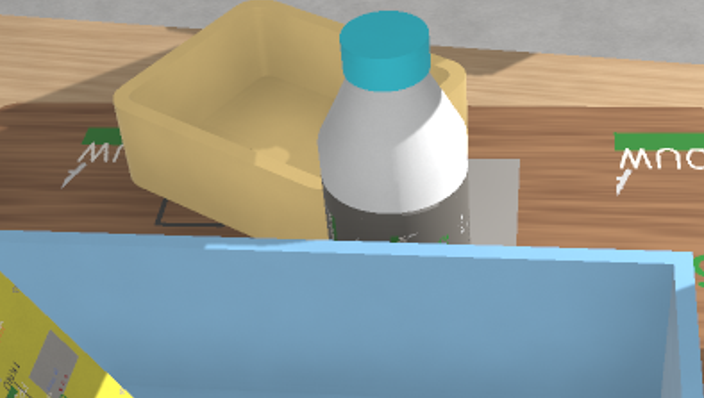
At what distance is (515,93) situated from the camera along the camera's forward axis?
65.9 cm

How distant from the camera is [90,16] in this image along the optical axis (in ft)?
6.718

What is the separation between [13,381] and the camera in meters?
0.400

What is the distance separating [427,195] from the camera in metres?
0.464

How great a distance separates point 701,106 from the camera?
639 millimetres

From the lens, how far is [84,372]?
428mm

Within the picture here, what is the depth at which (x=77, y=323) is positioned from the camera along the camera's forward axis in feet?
1.654

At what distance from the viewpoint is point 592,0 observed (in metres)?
1.977

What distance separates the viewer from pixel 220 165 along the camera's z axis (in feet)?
1.882
